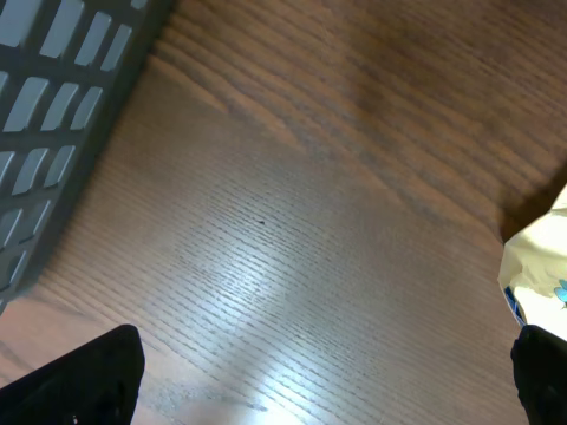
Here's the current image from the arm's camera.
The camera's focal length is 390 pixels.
Estimate how far from the lens the grey basket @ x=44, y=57 is. Report lengths in cm. Digits only. 15.2
How far should the fingers shift up or down, in the wrist frame, to be in line with the grey basket in cm? Digits only. Count up as positive. 6.2
Which way should I jog the tool to line it up with the grey basket, left or right? left
